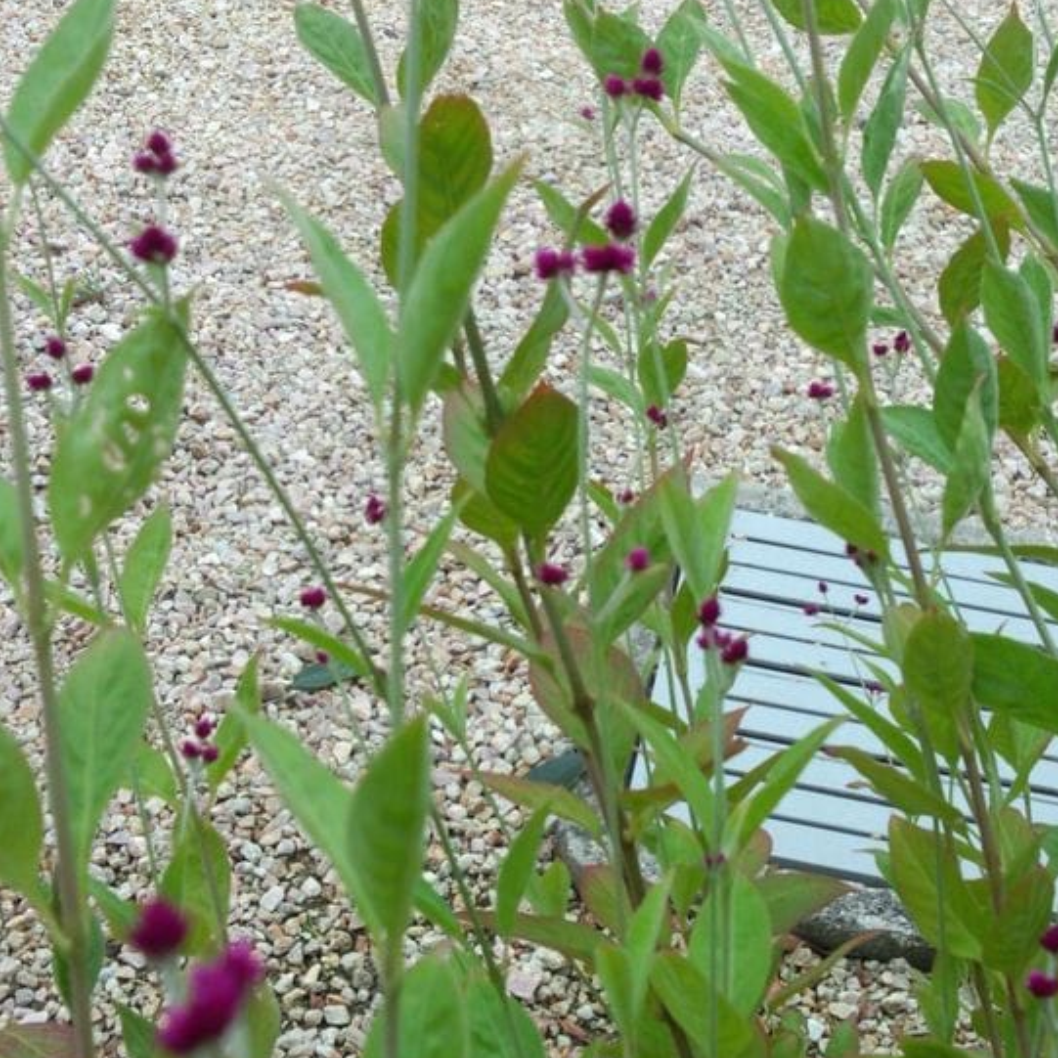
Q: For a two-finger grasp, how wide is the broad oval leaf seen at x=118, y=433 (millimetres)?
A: Around 36 millimetres, I'd say.
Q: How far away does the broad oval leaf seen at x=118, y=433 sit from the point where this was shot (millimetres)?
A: Looks like 988 millimetres.
